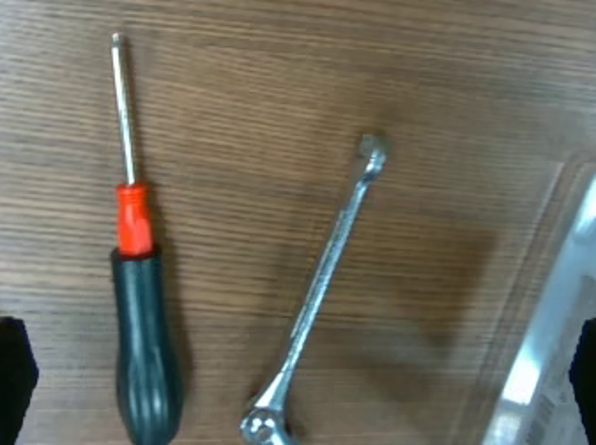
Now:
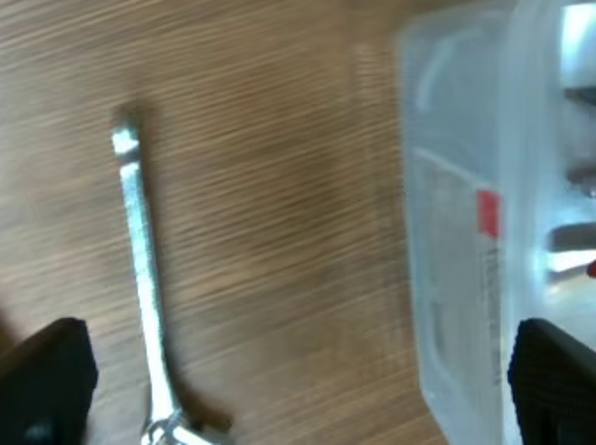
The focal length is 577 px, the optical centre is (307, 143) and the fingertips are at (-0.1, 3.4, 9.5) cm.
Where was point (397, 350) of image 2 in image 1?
[463, 428]
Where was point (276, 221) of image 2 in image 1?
[428, 277]
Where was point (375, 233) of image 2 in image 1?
[495, 321]
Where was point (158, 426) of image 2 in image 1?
[260, 414]
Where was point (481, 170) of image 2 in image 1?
out of view
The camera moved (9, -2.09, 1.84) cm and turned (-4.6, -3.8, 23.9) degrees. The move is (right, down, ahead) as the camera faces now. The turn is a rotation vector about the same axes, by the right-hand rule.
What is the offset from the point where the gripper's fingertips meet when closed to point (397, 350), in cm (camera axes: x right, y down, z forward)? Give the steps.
Same point in image 1: (463, 428)
Lens distortion: small
Without the rotation = (463, 428) rotated by (4.6, 3.8, -23.9) degrees = (592, 287)
Parallax in x = 592 - 397 = 195 px
Pixels from centre = 592 - 307 = 285 px
Depth = (focal length × move right - pixels from centre × move ahead) / parallax = (577 × 9 - 285 × 1.84) / 195 = (5193 - 524.4) / 195 = 4668.6 / 195 = 23.9 cm
Right of the camera = (x - centre x) × depth / focal length = (397 - 307) × 23.9 / 577 = 3.7 cm
Down from the camera = (y - centre y) × depth / focal length = (350 - 143) × 23.9 / 577 = 8.6 cm
Offset = (right, down, depth) - fingertips = (3.7, 8.6, 23.9) - (-0.1, 3.4, 9.5) = (3.8, 5.2, 14.4) cm
If I closed now, would that point be between the fingertips? no
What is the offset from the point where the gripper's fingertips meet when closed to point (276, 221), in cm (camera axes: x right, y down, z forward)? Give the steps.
Same point in image 1: (428, 277)
Lens distortion: small
Without the rotation = (428, 277) rotated by (4.6, 3.8, -23.9) degrees = (501, 164)
Parallax in x = 501 - 276 = 225 px
Pixels from centre = 501 - 307 = 194 px
Depth = (focal length × move right - pixels from centre × move ahead) / parallax = (577 × 9 - 194 × 1.84) / 225 = (5193 - 356.96) / 225 = 4836.04 / 225 = 21.5 cm
Right of the camera = (x - centre x) × depth / focal length = (276 - 307) × 21.5 / 577 = -1.2 cm
Down from the camera = (y - centre y) × depth / focal length = (221 - 143) × 21.5 / 577 = 2.9 cm
Offset = (right, down, depth) - fingertips = (-1.2, 2.9, 21.5) - (-0.1, 3.4, 9.5) = (-1.1, -0.5, 12.0) cm
If I closed now, would that point be between the fingertips? no
